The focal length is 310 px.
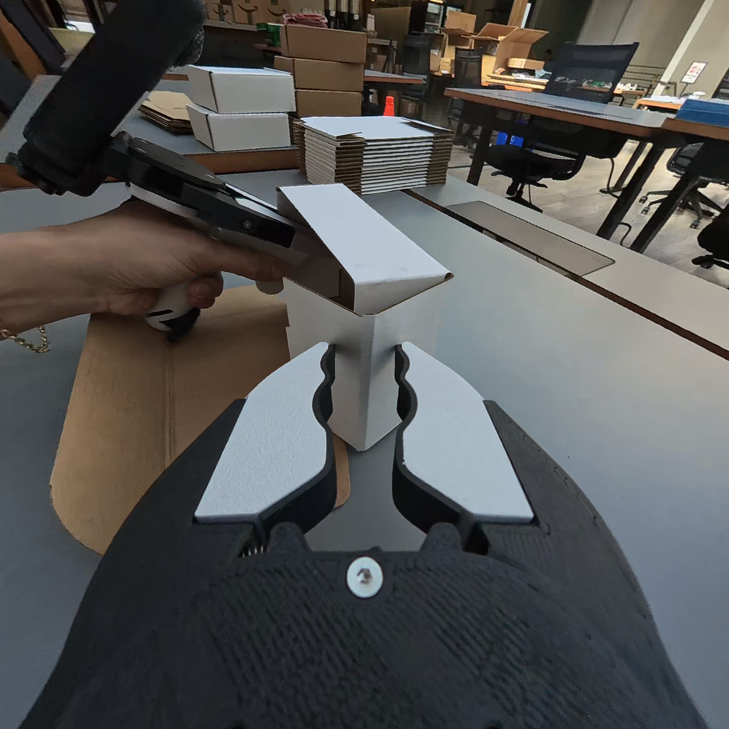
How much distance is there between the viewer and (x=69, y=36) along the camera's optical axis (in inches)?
123.43

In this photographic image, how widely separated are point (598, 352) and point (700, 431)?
0.088m

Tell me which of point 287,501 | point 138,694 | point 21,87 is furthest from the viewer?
point 21,87

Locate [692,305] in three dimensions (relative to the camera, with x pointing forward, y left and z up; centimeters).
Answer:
(35.5, -38.1, 6.8)

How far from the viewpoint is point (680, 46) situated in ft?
15.572

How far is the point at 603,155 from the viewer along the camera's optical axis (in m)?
1.367

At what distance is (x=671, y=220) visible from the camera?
2.813 meters

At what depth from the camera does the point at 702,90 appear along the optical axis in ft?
16.115

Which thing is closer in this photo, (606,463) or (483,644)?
(483,644)

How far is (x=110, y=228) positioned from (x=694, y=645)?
1.182 ft

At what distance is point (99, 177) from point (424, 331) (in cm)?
19.8

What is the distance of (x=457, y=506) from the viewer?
0.211ft

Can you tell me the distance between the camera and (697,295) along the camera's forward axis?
37.3 cm

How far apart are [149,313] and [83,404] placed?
0.102 meters

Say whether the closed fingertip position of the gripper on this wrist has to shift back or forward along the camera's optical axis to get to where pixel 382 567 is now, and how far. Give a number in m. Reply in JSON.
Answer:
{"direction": "back", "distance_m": 0.093}

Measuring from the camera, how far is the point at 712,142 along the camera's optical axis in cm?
109.0

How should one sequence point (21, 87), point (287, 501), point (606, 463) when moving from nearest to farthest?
point (287, 501), point (606, 463), point (21, 87)

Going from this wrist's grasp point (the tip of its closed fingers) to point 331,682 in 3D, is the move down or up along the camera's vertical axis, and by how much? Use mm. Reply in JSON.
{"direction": "down", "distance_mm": 49}

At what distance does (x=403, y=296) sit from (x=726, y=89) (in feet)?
13.196

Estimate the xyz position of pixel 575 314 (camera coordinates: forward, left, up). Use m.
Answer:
(0.323, -0.222, 0.053)

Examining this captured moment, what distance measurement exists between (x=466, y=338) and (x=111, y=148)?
270 mm

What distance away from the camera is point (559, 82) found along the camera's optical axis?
6.704ft

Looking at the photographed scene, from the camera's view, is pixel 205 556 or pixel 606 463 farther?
pixel 606 463

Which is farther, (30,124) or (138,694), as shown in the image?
(30,124)

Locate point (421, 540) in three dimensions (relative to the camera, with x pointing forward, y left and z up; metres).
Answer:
(0.161, -0.030, -0.093)

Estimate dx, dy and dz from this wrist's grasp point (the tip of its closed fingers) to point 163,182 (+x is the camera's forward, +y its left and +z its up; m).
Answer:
(0.029, 0.115, 0.096)

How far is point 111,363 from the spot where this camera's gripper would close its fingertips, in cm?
15.3
